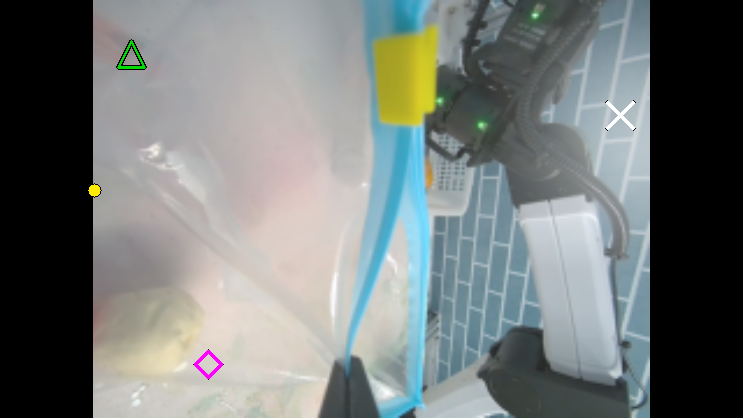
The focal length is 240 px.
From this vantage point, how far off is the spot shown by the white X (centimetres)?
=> 50.8 cm
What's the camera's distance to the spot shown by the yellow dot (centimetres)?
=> 18.0 cm
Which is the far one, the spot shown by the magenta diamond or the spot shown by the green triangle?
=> The spot shown by the magenta diamond
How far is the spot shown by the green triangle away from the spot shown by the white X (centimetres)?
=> 72.8 cm
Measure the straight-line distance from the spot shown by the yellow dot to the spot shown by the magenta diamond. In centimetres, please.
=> 20.9 cm
